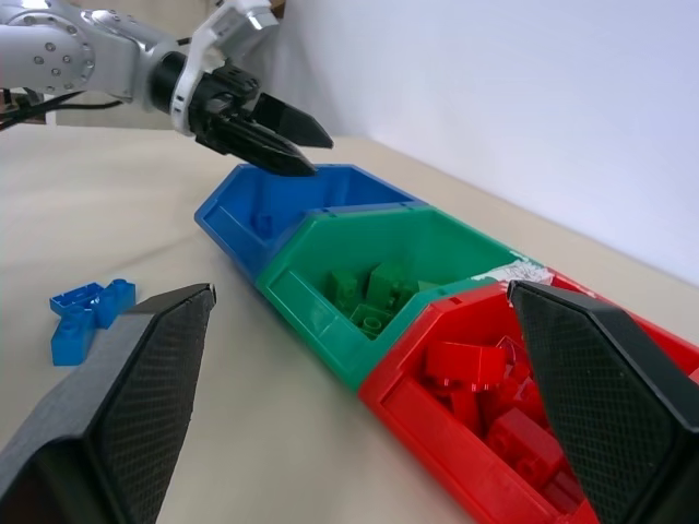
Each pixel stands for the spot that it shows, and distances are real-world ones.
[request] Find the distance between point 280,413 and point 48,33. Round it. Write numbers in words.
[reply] twenty-eight centimetres
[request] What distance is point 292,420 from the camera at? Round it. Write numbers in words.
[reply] twenty-four centimetres
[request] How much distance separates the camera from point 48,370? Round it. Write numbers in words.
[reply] twenty-four centimetres
